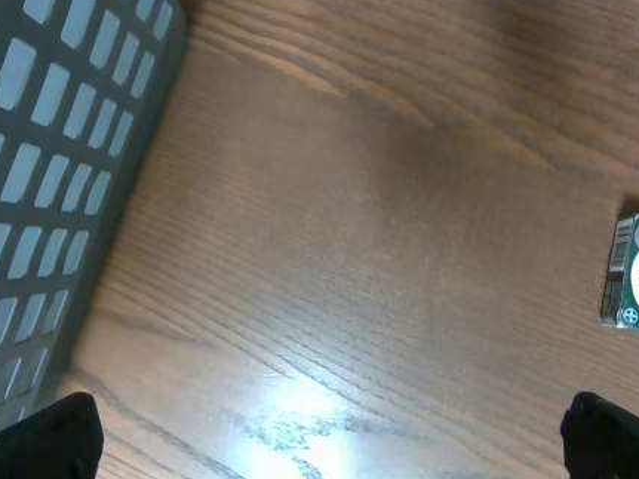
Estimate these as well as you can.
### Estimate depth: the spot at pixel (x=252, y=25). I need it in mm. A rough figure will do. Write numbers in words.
three hundred twenty-five millimetres

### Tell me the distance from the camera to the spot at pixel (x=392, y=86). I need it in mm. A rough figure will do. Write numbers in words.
three hundred eight millimetres

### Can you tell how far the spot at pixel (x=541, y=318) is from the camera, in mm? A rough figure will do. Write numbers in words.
two hundred eighty-five millimetres

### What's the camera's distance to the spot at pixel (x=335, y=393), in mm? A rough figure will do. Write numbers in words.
two hundred ninety-eight millimetres

